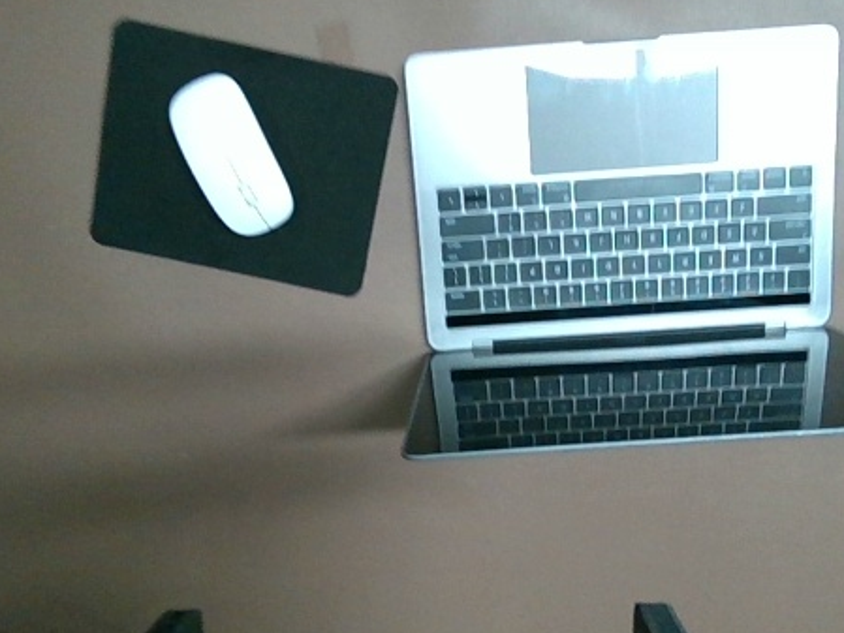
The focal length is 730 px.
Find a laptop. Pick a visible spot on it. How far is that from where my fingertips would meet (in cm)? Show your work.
Where the fingertips would meet: at (422, 623), depth ~ 16.4 cm
Laptop: at (626, 198), depth ~ 52.6 cm
Ahead = object depth - fingertip depth = 52.6 - 16.4 = 36.2 cm
Right of the fingertips ~ 12.5 cm
Down from the fingertips ~ -17.1 cm
Distance = sqrt(ahead**2 + right**2 + down**2) = sqrt(36.2**2 + 12.5**2 + (-17.1)**2) = 41.9 cm
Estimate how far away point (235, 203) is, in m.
0.52
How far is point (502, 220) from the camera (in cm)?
53.0
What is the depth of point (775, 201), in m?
0.53
